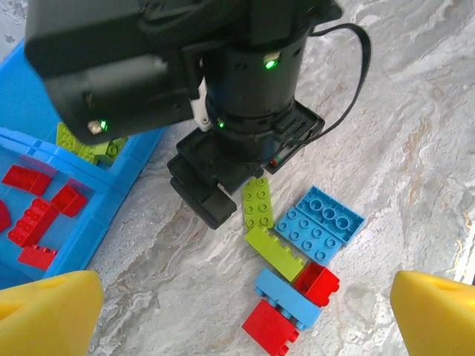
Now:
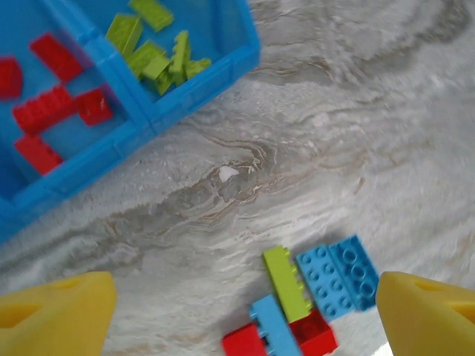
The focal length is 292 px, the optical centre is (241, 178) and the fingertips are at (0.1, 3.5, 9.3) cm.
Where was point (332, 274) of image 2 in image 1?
[309, 225]
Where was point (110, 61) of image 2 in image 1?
[57, 156]
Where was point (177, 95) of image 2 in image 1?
[123, 155]
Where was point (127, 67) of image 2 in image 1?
[79, 157]
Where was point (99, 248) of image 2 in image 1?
[119, 308]
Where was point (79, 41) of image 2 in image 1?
[28, 154]
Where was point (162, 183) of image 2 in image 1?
[147, 230]
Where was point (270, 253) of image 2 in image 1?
[250, 236]
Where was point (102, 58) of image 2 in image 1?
[49, 157]
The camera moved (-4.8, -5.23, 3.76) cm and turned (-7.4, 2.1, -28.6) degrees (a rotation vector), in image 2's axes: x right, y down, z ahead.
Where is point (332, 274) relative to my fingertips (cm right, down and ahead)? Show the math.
Same point in image 1: (309, 225)
Lens distortion: small
Corrected for the turn = (309, 225) rotated by (7.4, -2.1, 28.6) degrees = (276, 212)
Parallax in y = 212 - 274 = -62 px
Pixels from centre = 212 - 178 = 34 px
Depth = (focal length * move down - pixels from centre * move ahead) / parallax = (292 * (-5.23) - 34 * 3.76) / (-62) = (-1527.16 - 127.84) / (-62) = -1655 / (-62) = 26.7 cm
Right of the camera = (x - centre x) * depth / focal length = (332 - 241) * 26.7 / 292 = 8.3 cm
Down from the camera = (y - centre y) * depth / focal length = (274 - 178) * 26.7 / 292 = 8.8 cm
From the fingertips = (right, down, depth) - fingertips = (8.3, 8.8, 26.7) - (0.1, 3.5, 9.3) = (8.2, 5.3, 17.4) cm
Would the fingertips close on that exact spot? no
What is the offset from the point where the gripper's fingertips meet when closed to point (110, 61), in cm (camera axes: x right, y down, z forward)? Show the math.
Same point in image 1: (57, 156)
Lens distortion: small
Corrected for the turn = (57, 156) rotated by (7.4, -2.1, 28.6) degrees = (79, 24)
Parallax in y = 24 - 61 = -37 px
Pixels from centre = 24 - 178 = -154 px
Depth = (focal length * move down - pixels from centre * move ahead) / parallax = (292 * (-5.23) - (-154) * 3.76) / (-37) = (-1527.16 - (-579.04)) / (-37) = -948.12 / (-37) = 25.6 cm
Right of the camera = (x - centre x) * depth / focal length = (110 - 241) * 25.6 / 292 = -11.5 cm
Down from the camera = (y - centre y) * depth / focal length = (61 - 178) * 25.6 / 292 = -10.3 cm
From the fingertips = (right, down, depth) - fingertips = (-11.5, -10.3, 25.6) - (0.1, 3.5, 9.3) = (-11.6, -13.8, 16.3) cm
Would the fingertips close on that exact spot? no
